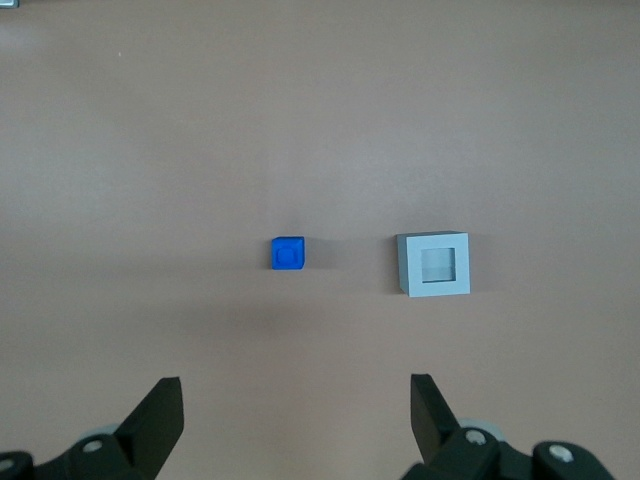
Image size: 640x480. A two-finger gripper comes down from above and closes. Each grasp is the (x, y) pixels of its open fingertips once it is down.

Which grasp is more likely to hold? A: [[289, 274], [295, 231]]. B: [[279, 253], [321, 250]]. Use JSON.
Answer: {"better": "A", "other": "finger_hits_object"}

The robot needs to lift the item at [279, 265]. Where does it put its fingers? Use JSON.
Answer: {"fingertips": [[268, 253], [310, 253]]}

